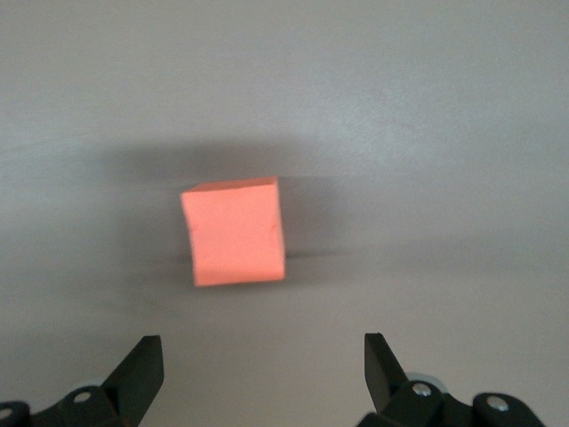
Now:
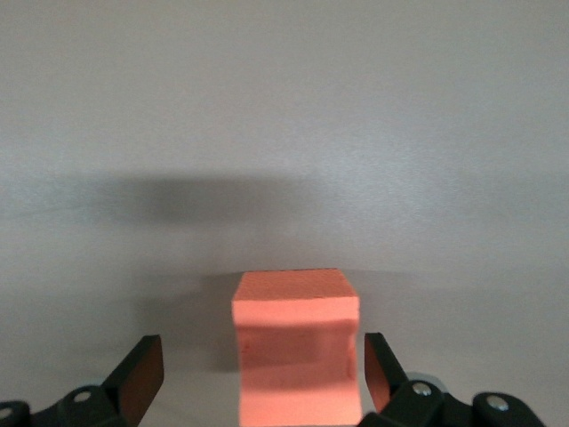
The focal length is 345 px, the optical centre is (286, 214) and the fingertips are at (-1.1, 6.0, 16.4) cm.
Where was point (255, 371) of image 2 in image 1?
[204, 245]
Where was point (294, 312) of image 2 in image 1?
[228, 198]
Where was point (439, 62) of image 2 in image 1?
out of view
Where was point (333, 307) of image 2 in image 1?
[258, 193]
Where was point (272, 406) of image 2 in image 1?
[218, 270]
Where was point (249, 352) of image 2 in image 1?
[198, 232]
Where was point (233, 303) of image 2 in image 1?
[182, 195]
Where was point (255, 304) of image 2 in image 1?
[199, 195]
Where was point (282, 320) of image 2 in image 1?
[219, 206]
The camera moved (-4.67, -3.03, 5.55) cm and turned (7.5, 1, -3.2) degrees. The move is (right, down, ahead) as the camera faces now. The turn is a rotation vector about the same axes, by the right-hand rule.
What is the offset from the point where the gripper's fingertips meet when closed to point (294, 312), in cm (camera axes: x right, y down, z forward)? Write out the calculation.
Match in image 1: (228, 198)
Lens distortion: small
With the camera's turn undone = (228, 198) rotated by (-7.5, -1, 3.2) degrees = (221, 240)
Shift in x = 221 − 294 = -73 px
Pixels from centre = 221 − 286 = -65 px
Depth = (focal length × move right − pixels from centre × move ahead) ÷ shift = (345 × (-4.67) − (-65) × 5.55) ÷ (-73) = (-1611.15 − (-360.75)) ÷ (-73) = -1250.4 ÷ (-73) = 17.1 cm
Right of the camera = (x − centre x) × depth ÷ focal length = (294 − 286) × 17.1 ÷ 345 = 0.4 cm
Down from the camera = (y − centre y) × depth ÷ focal length = (312 − 214) × 17.1 ÷ 345 = 4.9 cm
From the fingertips = (right, down, depth) − fingertips = (0.4, 4.9, 17.1) − (-1.1, 6.0, 16.4) = (1.5, -1.1, 0.7) cm
Is that point where the fingertips would close? maybe
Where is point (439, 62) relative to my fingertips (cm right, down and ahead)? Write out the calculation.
Match in image 1: out of view, so can't triangulate
Depth ≈ 21.3 cm
Right of the camera = (x − centre x) × depth ÷ focal length = (439 − 286) × 21.3 ÷ 345 = 9.4 cm
Down from the camera = (y − centre y) × depth ÷ focal length = (62 − 214) × 21.3 ÷ 345 = -9.4 cm
From the fingertips = (right, down, depth) − fingertips = (9.4, -9.4, 21.3) − (-1.1, 6.0, 16.4) = (10.5, -15.4, 4.9) cm
Is that point where the fingertips would close? no
